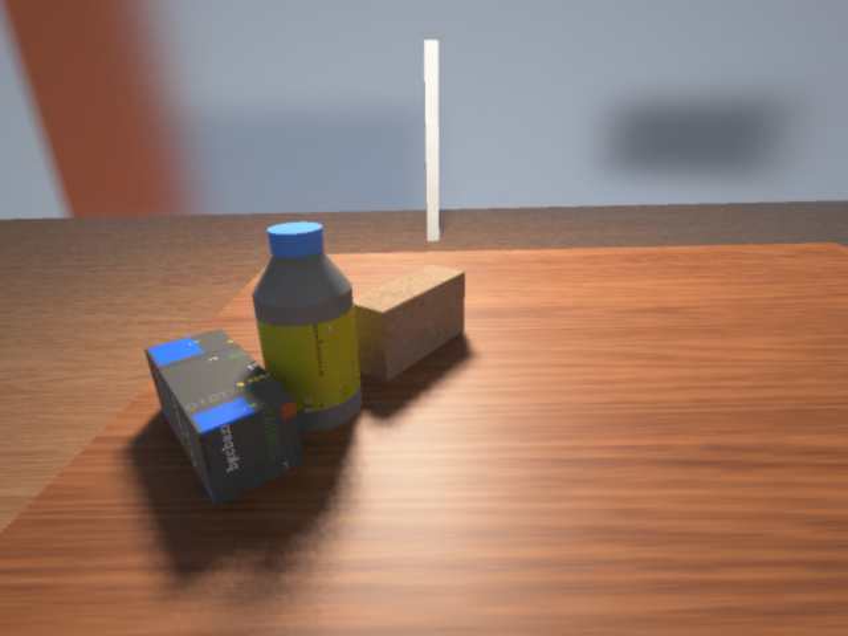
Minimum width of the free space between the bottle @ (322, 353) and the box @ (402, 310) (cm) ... 2 centimetres
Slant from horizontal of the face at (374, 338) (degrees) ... 90°
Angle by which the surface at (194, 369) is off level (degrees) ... 0°
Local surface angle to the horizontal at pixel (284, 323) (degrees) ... 89°
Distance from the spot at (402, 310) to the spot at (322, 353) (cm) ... 8 centimetres
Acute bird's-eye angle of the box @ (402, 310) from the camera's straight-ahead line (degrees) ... 36°
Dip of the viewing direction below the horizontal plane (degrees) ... 24°
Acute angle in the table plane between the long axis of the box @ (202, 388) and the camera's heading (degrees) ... 39°
